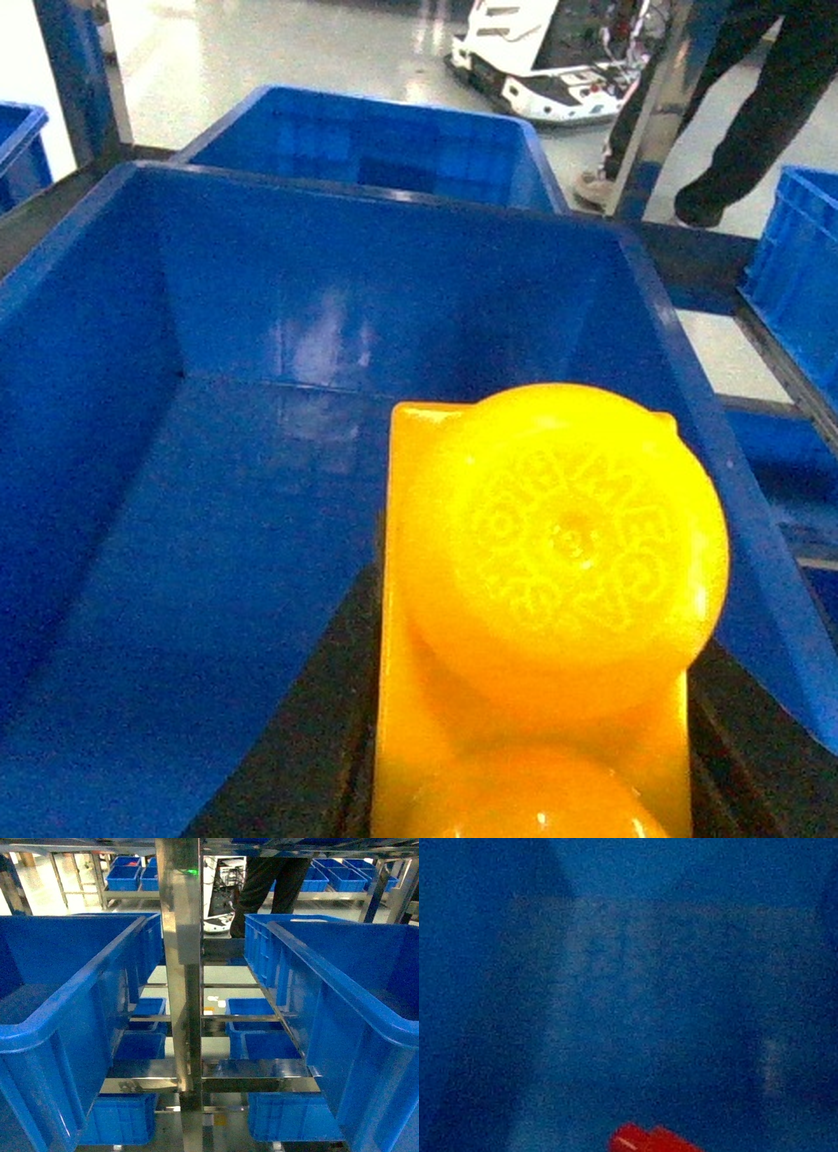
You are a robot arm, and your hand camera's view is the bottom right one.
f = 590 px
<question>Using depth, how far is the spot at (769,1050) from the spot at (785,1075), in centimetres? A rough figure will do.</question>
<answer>About 3 centimetres.</answer>
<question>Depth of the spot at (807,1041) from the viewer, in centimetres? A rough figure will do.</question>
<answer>About 49 centimetres.</answer>
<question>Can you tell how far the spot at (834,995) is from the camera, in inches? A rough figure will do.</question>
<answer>About 21 inches.</answer>
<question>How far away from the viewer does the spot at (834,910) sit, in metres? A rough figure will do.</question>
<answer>About 0.58 metres.</answer>
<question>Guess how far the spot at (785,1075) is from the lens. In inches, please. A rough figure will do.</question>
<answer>About 18 inches.</answer>
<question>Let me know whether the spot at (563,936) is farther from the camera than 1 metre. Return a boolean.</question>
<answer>False</answer>
